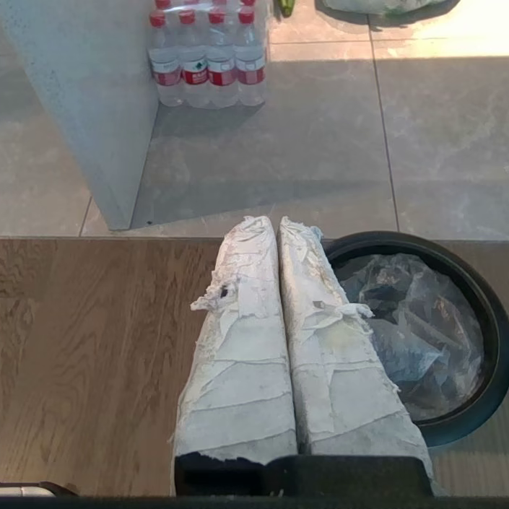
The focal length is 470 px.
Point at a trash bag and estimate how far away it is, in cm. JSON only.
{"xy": [422, 322], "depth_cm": 43.4}
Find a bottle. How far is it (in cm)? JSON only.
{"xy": [162, 49], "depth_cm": 100.3}
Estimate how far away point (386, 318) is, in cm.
44.5
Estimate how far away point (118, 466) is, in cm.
69.3
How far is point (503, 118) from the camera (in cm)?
102.0
